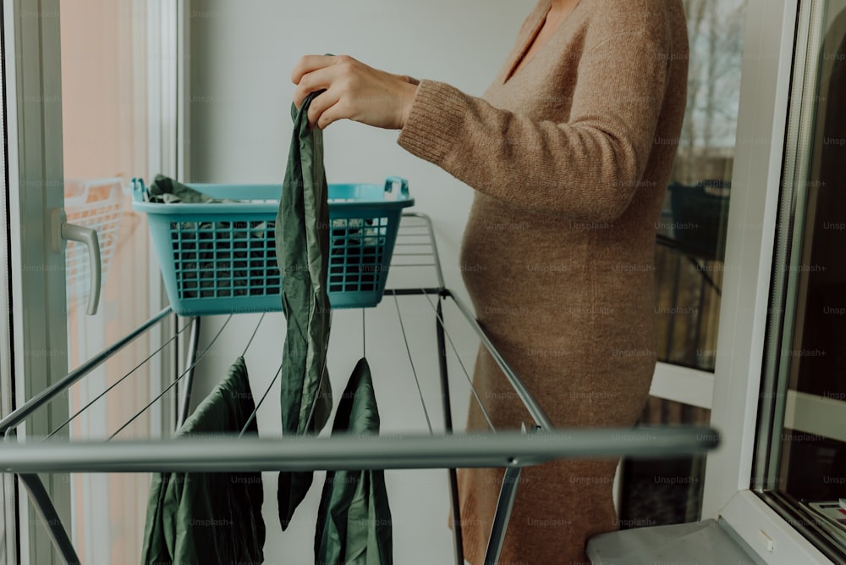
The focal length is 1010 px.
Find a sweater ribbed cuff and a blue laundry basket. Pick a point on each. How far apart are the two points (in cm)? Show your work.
Sweater ribbed cuff: at (433, 121), depth ~ 150.9 cm
Blue laundry basket: at (246, 246), depth ~ 181.6 cm
Difference in the image plane ~ 37.6 cm
Depth difference = 181.6 - 150.9 = 30.7 cm
Total distance = sqrt(difference in the image plane**2 + depth difference**2) = sqrt(37.6**2 + 30.7**2) = 48.5 cm
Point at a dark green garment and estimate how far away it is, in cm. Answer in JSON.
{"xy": [303, 300], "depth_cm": 149.4}
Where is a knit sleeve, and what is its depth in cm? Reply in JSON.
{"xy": [552, 149], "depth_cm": 155.5}
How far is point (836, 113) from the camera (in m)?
1.945
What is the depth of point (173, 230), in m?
1.769
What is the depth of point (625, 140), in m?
1.598
